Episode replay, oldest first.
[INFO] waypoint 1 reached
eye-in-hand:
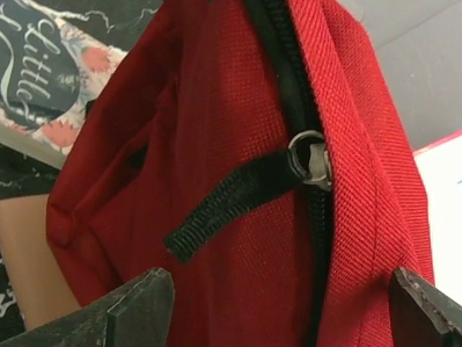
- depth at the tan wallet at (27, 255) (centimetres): 40.5
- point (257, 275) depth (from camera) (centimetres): 15.4
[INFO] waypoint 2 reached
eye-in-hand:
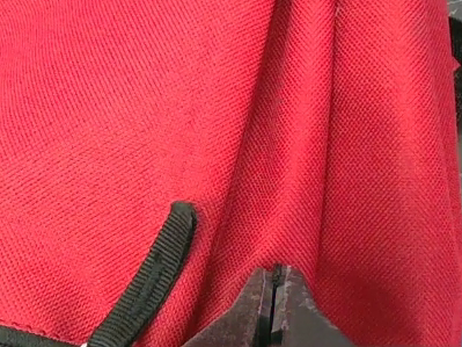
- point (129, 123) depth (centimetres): 17.8
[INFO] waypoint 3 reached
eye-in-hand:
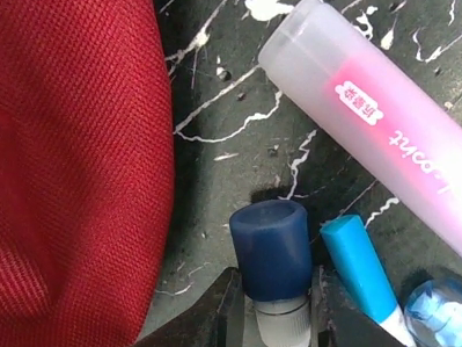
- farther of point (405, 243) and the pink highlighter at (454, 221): point (405, 243)
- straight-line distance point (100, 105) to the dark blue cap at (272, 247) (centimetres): 5.3
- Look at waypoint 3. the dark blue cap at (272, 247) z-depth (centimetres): 12.8
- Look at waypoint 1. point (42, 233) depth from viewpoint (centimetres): 41.6
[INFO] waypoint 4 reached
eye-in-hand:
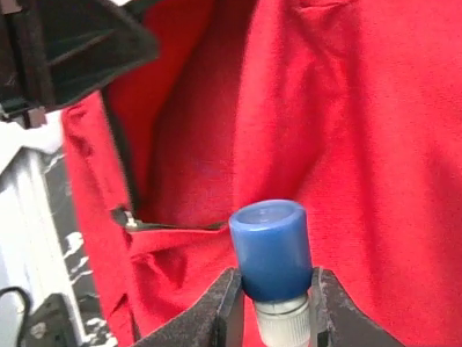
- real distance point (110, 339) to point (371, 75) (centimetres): 35.0
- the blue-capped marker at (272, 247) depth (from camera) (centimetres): 12.7
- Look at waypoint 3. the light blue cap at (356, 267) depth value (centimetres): 13.4
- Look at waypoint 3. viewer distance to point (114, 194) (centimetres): 12.7
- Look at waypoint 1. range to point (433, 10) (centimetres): 68.0
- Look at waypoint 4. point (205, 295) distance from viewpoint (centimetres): 11.8
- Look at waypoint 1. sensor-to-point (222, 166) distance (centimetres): 15.4
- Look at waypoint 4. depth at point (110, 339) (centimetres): 46.5
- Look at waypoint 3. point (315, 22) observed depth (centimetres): 12.2
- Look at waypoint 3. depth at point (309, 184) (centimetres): 14.3
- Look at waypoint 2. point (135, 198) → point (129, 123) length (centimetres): 2.7
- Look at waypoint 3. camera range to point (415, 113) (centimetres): 11.7
